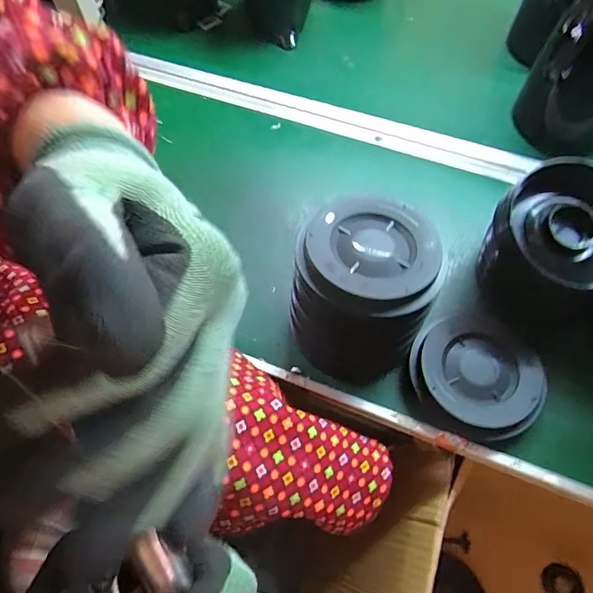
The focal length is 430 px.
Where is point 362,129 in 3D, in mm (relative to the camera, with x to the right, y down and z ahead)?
(88, -221, 580)

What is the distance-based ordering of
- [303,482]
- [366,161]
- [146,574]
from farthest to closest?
[366,161], [303,482], [146,574]

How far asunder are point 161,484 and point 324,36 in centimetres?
70.8

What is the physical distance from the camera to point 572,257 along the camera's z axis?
1.298ft

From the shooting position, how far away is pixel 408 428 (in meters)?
0.401

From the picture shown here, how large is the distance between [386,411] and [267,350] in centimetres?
12.9

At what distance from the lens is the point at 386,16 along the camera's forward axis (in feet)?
2.256

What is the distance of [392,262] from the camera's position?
0.346 meters

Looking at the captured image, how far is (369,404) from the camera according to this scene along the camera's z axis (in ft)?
1.337

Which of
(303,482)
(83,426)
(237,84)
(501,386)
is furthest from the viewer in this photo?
(237,84)

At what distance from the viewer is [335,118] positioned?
0.589m

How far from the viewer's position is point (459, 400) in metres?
0.389

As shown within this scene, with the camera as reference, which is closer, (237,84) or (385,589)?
(385,589)

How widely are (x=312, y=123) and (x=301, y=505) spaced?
480 millimetres

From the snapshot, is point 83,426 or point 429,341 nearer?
point 83,426

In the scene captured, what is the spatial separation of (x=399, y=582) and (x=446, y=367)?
197 millimetres

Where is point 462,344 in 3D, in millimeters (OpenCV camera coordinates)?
(159, 47, 416)

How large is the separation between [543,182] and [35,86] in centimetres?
40.7

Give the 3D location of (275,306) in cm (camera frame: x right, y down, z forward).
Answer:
(-2.2, 1.1, 46.5)

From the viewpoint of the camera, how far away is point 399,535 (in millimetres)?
414

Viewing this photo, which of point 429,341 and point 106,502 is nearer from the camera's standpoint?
point 106,502

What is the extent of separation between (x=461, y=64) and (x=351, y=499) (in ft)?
2.125

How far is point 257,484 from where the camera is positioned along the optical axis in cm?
28.0
